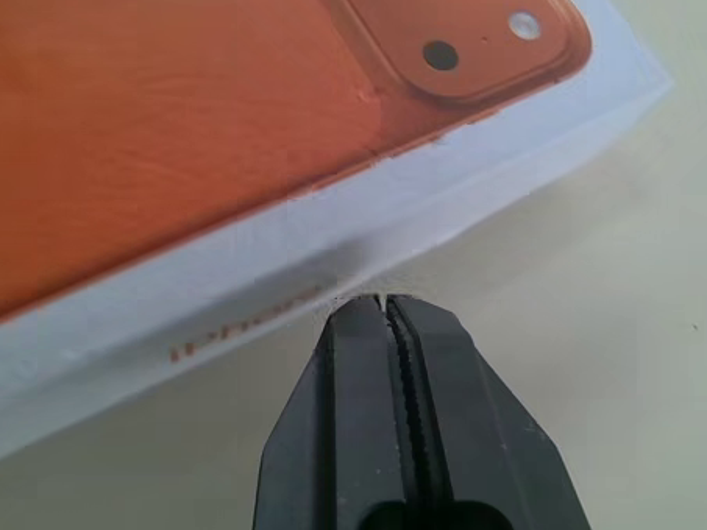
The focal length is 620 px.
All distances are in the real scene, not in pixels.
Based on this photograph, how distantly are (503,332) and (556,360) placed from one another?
1.2cm

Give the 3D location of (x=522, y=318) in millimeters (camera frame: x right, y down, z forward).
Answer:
(34, 11, 126)

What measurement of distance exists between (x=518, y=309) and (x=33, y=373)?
0.090 m

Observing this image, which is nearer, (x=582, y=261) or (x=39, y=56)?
(x=39, y=56)

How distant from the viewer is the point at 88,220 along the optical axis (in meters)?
0.083

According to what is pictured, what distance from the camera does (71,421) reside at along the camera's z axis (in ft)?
0.300

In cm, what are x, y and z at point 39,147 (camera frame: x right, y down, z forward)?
(-4.5, -1.7, 8.6)

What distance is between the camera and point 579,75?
11.4 cm

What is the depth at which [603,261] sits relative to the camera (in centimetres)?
13.7

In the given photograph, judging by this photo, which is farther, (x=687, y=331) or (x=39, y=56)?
(x=687, y=331)

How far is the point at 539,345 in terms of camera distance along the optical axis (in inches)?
4.88

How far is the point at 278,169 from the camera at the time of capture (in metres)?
0.096

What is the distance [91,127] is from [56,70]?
11 millimetres

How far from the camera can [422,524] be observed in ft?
0.198

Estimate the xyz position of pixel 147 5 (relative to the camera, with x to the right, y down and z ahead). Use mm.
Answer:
(-34, -43, 100)

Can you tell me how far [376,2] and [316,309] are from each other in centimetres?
5.5

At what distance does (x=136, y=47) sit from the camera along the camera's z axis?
9.5 centimetres

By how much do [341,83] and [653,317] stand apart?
0.275ft

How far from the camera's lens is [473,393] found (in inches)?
2.72
